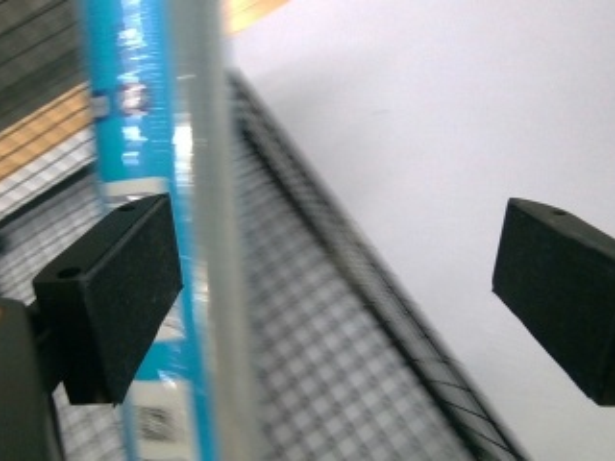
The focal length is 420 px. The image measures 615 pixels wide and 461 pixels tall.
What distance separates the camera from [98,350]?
7.0 centimetres

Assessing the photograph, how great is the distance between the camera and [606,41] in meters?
0.296

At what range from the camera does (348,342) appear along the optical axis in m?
0.248

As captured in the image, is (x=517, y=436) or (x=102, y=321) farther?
(x=517, y=436)

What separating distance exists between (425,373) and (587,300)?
0.178 metres

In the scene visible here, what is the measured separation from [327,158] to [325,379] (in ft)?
0.476

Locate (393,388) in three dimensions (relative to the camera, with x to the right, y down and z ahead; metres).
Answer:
(0.049, 0.091, 0.239)

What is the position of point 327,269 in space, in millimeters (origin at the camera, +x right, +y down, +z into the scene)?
(13, 25, 263)

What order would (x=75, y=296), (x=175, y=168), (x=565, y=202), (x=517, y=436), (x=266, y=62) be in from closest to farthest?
(x=75, y=296) → (x=175, y=168) → (x=517, y=436) → (x=565, y=202) → (x=266, y=62)

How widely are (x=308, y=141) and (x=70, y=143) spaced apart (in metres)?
0.179

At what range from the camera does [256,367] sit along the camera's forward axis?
251 millimetres

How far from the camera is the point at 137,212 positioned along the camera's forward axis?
8.9 centimetres

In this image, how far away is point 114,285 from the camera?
2.93 inches

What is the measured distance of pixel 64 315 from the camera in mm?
67

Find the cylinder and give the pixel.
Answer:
(127, 116)

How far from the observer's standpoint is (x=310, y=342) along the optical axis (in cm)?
25.0

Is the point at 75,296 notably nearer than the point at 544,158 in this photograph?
Yes

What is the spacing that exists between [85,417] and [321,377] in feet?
0.474
